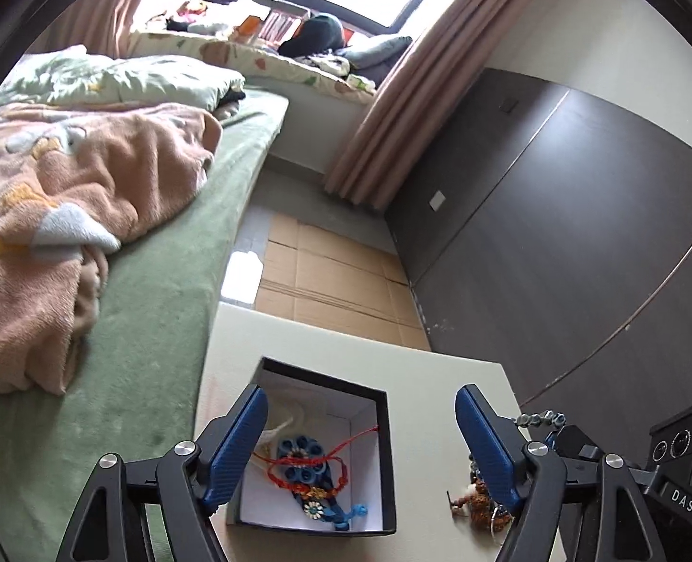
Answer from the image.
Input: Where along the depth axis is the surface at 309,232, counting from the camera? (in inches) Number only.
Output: 51.4
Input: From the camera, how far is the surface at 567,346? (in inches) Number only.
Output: 23.6
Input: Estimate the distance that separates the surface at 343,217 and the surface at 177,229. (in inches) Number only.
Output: 50.7
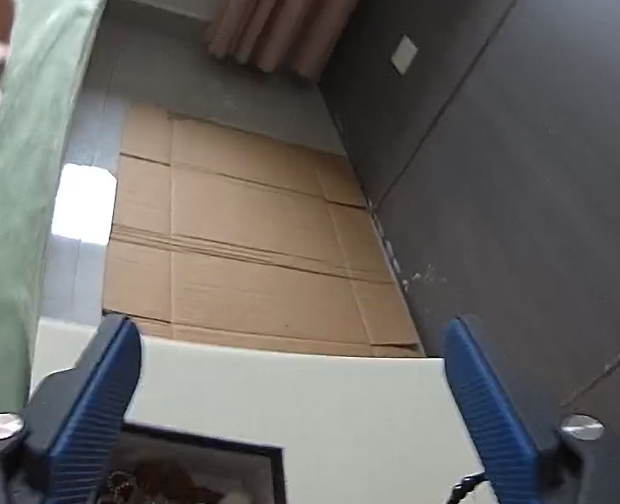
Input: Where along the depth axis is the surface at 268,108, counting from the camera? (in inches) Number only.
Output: 61.4
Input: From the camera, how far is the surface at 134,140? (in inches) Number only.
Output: 46.7
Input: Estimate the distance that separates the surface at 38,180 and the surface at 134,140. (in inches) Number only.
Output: 32.4
